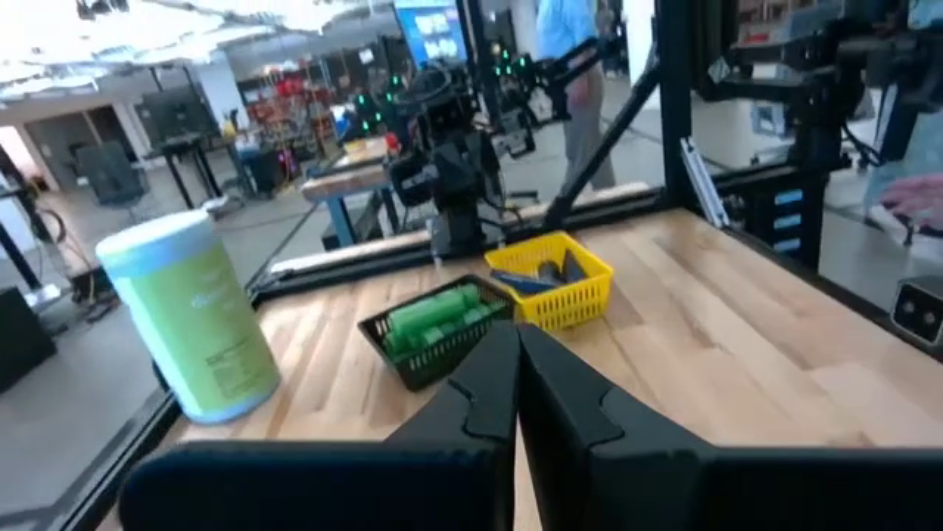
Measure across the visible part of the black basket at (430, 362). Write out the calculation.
Physical span ≈ 15.4 cm
Opposite edges: (383, 359), (509, 295)
Apparent span = √((509 − 383)² + (359 − 295)²) = 141 px
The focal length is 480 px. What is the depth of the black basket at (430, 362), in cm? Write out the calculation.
Distance = focal length × physical span / apparent span = 480 × 15.4 / 141 = 52.4 cm
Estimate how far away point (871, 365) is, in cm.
39.0
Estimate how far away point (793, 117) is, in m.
0.782
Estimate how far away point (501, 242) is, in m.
0.778
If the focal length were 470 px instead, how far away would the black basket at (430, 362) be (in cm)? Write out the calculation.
Distance = focal length × physical span / apparent span = 470 × 15.4 / 141 = 51.3 cm
